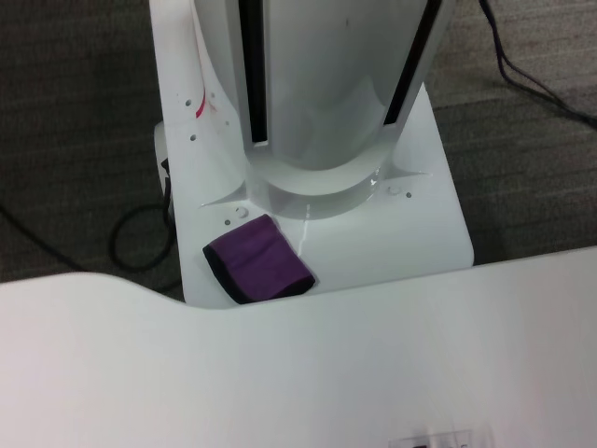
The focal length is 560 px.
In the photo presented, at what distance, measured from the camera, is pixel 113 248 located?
102.4 cm

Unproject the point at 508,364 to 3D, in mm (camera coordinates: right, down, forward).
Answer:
(79, 54, 221)

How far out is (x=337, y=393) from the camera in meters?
0.21

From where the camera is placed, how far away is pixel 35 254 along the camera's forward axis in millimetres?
1020

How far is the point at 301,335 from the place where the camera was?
221 mm

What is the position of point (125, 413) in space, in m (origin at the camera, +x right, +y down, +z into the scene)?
(-0.066, 0.069, 0.208)

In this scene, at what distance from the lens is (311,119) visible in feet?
1.95

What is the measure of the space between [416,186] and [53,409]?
66.9cm

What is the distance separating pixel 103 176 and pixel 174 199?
1.142ft

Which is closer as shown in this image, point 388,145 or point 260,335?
point 260,335

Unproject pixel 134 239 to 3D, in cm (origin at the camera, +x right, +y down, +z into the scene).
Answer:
(-30.9, 2.5, 103.1)

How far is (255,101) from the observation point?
563mm

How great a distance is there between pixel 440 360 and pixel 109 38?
114.3 centimetres

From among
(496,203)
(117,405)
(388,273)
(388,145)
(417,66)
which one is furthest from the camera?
(496,203)

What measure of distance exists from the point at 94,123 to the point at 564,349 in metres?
1.05

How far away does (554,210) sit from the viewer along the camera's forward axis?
1.09 meters

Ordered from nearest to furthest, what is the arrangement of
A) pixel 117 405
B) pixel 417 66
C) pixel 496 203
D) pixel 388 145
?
pixel 117 405
pixel 417 66
pixel 388 145
pixel 496 203

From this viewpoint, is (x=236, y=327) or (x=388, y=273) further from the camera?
(x=388, y=273)

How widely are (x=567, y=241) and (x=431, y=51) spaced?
679mm

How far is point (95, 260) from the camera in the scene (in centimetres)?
101.7

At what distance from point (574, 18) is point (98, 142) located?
105.4 centimetres

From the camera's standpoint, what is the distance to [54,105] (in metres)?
1.12
